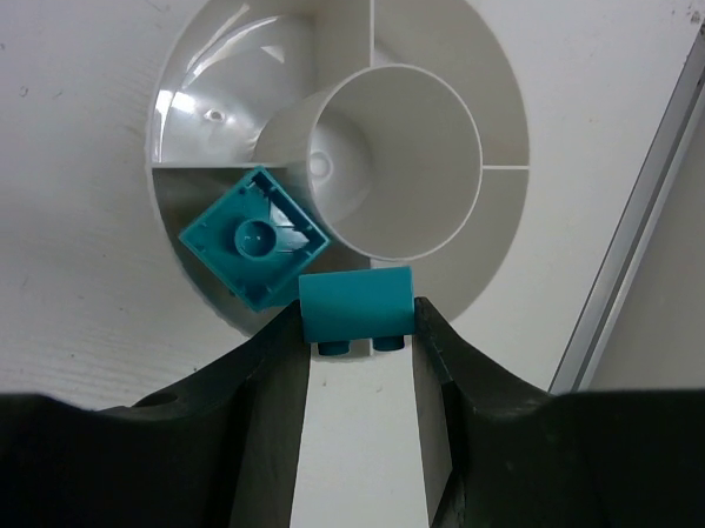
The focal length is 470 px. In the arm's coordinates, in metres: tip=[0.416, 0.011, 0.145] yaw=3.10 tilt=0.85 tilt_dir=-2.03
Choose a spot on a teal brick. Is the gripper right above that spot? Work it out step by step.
Teal brick: at (356, 306)
Where the gripper would land: (362, 309)
Offset right in the image ≈ -0.007 m
Offset up in the image ≈ 0.005 m
Image right, in the arm's axes = (cos(yaw), sin(yaw)) = (cos(3.10), sin(3.10)) = (-0.999, 0.042)
Image up, in the arm's axes = (-sin(yaw), cos(yaw)) = (-0.042, -0.999)
Move = offset right × image right + offset up × image up = -0.007 × (-0.999, 0.042) + 0.005 × (-0.042, -0.999) = (0.007, -0.005) m
Goal = tip + move = (0.416, 0.011) + (0.007, -0.005) = (0.423, 0.006) m
Length of the move = √(0.007² + (-0.005)²) = 0.009 m
Lined up (within 0.02 m)? 0.009 < 0.02, so yes
